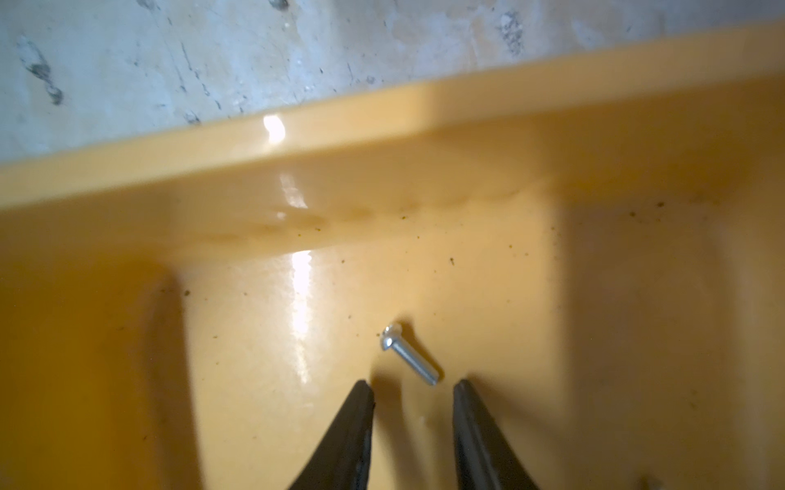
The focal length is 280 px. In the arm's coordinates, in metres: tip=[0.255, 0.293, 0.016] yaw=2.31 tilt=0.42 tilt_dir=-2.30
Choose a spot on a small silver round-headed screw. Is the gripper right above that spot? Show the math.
Small silver round-headed screw: at (410, 359)
Where the gripper would land: (398, 391)
Offset right in the image: about 0.004 m
Offset up in the image: about 0.013 m
Image right, in the arm's axes = (cos(yaw), sin(yaw)) = (cos(2.31), sin(2.31)) = (-0.674, 0.739)
Image up, in the arm's axes = (-sin(yaw), cos(yaw)) = (-0.739, -0.674)
Move = offset right * image right + offset up * image up = 0.004 * (-0.674, 0.739) + 0.013 * (-0.739, -0.674) = (-0.012, -0.006) m
Target = tip + move = (0.255, 0.293) + (-0.012, -0.006) = (0.243, 0.287) m
Length of the move = sqrt((-0.012)^2 + (-0.006)^2) = 0.013 m
Lined up (within 0.02 m)? 0.013 < 0.02, so yes
